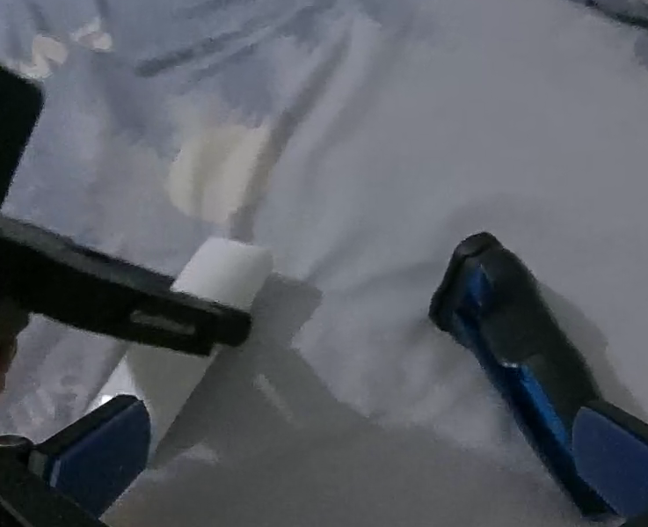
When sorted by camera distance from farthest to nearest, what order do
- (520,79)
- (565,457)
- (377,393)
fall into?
(520,79), (377,393), (565,457)

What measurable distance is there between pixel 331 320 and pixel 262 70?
8.96 inches

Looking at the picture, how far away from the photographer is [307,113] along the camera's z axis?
17.49 inches

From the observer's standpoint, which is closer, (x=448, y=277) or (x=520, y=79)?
(x=448, y=277)

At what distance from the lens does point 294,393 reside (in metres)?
0.318

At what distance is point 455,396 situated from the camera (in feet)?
1.018

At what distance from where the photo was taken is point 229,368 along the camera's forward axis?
1.083 feet

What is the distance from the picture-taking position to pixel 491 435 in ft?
0.971

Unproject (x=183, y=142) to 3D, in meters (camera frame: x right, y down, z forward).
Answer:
(-0.096, -0.081, 0.438)

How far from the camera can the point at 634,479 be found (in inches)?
3.95

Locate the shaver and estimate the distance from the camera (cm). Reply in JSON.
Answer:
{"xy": [523, 360], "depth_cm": 28.0}

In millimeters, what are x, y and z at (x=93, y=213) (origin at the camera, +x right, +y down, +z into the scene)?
(-147, -31, 405)

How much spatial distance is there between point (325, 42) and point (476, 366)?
0.294 meters

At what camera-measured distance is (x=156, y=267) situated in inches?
14.72

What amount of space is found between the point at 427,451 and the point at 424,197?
158 millimetres

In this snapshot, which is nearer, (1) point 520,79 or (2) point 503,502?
(2) point 503,502

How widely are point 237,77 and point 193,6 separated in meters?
0.129

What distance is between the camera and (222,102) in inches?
18.17
